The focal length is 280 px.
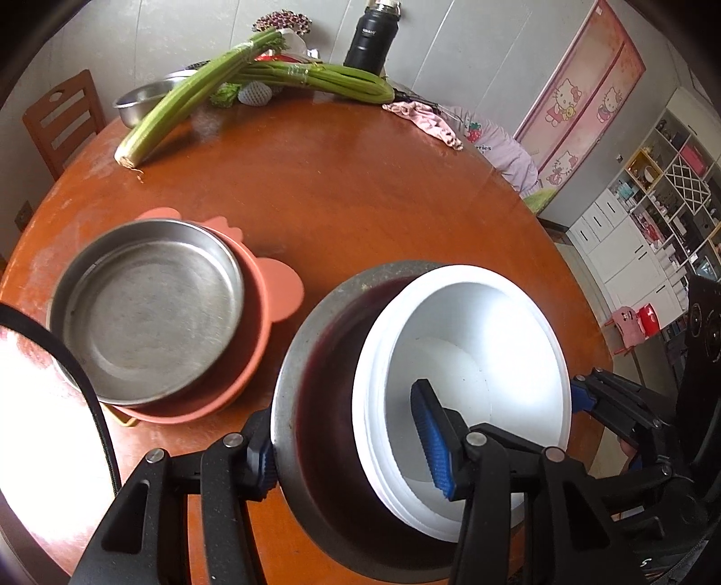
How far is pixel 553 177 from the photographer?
1568 mm

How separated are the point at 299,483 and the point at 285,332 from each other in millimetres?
122

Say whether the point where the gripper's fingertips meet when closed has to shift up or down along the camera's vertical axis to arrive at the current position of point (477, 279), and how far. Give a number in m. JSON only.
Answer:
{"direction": "up", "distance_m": 0.050}

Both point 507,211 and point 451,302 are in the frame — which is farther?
point 507,211

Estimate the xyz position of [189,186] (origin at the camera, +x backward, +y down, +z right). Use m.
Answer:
(-0.236, -0.140, -0.181)

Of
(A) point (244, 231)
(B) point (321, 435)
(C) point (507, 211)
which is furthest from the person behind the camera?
(C) point (507, 211)

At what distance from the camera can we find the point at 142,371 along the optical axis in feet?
0.391

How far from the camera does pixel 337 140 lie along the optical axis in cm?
35.4

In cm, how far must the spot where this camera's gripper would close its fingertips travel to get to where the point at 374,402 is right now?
5.0

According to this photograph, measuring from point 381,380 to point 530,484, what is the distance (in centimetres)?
6.2

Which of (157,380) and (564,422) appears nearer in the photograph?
(564,422)

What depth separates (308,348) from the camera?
9.9 cm

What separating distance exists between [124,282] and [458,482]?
0.218 m

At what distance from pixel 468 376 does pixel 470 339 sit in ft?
0.070

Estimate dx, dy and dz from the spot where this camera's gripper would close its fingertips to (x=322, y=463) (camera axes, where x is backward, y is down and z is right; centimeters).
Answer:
(3.9, 2.0, -1.3)

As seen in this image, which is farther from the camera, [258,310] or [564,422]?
[258,310]

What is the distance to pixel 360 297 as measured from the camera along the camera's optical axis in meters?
0.112

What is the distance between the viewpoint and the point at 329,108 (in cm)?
43.1

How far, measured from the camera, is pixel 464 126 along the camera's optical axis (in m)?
0.960

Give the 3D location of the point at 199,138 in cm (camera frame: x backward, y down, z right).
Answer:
(-28.7, -25.2, -22.6)

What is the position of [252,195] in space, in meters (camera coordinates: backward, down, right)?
(-0.249, -0.121, -0.107)

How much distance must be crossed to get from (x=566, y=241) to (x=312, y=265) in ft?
10.620

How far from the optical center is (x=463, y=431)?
85 millimetres

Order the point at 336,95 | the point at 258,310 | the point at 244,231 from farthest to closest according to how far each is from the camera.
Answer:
the point at 336,95
the point at 244,231
the point at 258,310

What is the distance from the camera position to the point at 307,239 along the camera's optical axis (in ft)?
0.775

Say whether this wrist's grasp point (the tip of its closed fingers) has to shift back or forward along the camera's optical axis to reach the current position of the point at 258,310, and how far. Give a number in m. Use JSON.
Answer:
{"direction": "forward", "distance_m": 0.020}

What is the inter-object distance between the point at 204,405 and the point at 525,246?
43.0 centimetres
